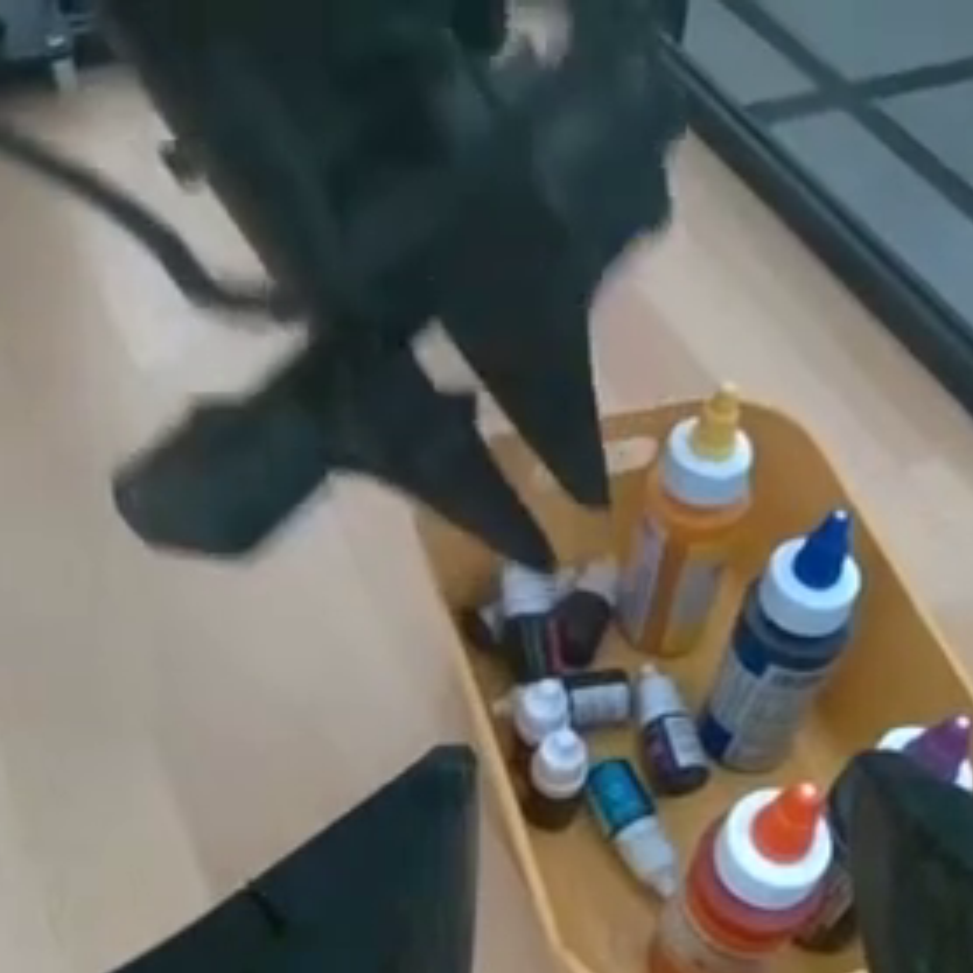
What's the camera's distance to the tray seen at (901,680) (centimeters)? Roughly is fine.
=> 37 cm.
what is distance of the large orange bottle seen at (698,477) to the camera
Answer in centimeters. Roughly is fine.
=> 36 cm.
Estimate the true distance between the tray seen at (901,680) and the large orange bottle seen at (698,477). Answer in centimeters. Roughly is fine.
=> 9 cm.
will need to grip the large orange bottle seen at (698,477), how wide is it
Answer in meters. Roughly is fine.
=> 0.03 m.
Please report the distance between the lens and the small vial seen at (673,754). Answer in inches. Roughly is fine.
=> 15 in.
